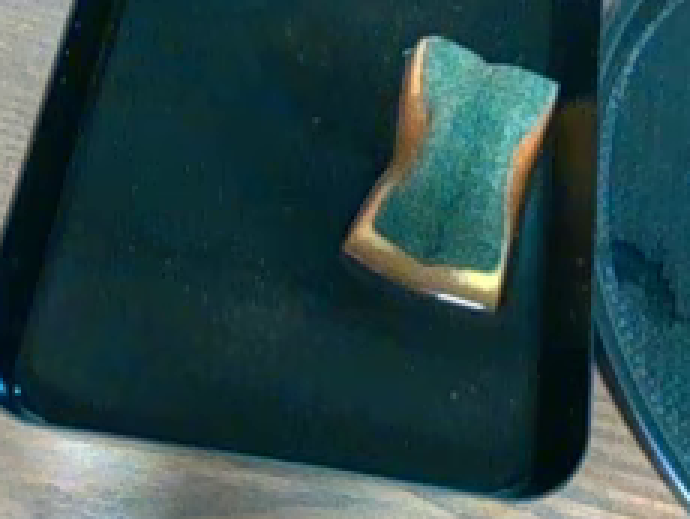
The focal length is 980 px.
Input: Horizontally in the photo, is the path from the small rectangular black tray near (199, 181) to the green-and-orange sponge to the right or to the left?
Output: right
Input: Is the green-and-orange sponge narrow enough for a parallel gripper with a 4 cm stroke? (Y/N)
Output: N
